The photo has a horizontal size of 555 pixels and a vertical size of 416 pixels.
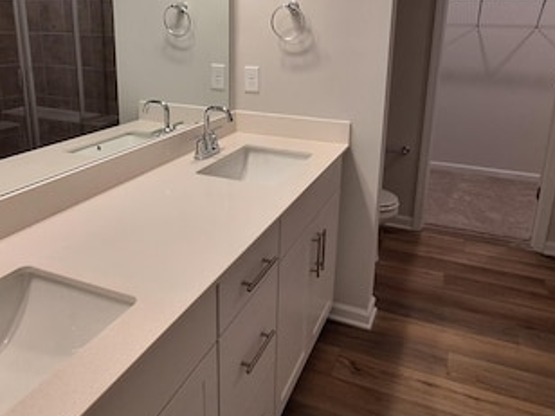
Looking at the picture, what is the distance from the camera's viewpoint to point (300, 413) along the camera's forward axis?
181 centimetres

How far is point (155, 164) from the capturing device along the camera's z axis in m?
1.70

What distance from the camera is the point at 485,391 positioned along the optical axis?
75.9 inches

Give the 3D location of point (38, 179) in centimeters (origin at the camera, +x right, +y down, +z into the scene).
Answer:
(-65, -9, 124)

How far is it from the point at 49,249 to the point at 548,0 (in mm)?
4269

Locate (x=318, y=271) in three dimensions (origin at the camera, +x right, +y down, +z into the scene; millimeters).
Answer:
(160, 230, 1885)

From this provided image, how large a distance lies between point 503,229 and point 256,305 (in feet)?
8.52

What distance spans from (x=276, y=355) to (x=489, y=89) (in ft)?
11.8

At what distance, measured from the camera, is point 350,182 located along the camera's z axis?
6.77ft

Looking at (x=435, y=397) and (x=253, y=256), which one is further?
(x=435, y=397)

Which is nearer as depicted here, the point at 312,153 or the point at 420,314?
the point at 312,153

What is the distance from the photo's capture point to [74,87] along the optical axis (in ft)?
4.38

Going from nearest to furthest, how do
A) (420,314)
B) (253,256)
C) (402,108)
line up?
(253,256), (420,314), (402,108)

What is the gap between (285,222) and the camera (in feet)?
4.61

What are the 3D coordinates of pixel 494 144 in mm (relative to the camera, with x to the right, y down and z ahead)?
(2026, -623, 4258)

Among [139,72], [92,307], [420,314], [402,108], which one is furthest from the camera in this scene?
[402,108]

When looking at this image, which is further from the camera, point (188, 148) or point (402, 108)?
point (402, 108)

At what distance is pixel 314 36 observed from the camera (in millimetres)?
1861

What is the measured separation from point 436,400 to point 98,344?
1485 millimetres

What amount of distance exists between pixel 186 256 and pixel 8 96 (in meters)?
0.61

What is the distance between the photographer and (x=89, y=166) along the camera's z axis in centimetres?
139

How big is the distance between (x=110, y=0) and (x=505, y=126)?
3.84 meters

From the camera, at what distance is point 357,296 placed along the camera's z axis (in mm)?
2266
